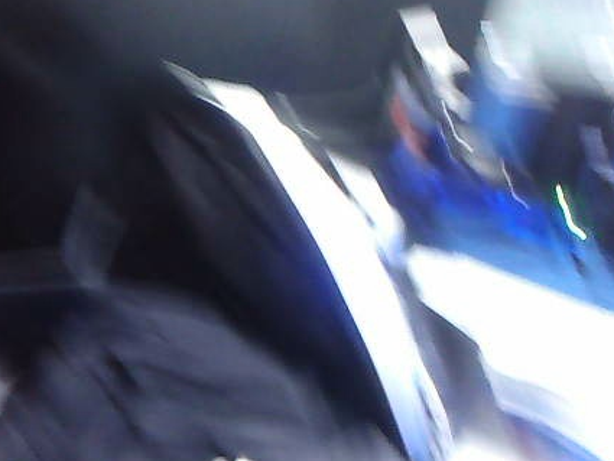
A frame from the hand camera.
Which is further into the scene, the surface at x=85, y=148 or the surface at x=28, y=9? surface at x=85, y=148
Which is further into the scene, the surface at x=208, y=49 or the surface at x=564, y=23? surface at x=564, y=23
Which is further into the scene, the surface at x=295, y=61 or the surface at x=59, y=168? surface at x=295, y=61
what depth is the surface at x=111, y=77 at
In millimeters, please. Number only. 530
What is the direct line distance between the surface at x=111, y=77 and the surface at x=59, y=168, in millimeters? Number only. 85
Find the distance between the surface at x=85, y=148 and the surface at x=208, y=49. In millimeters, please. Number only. 151
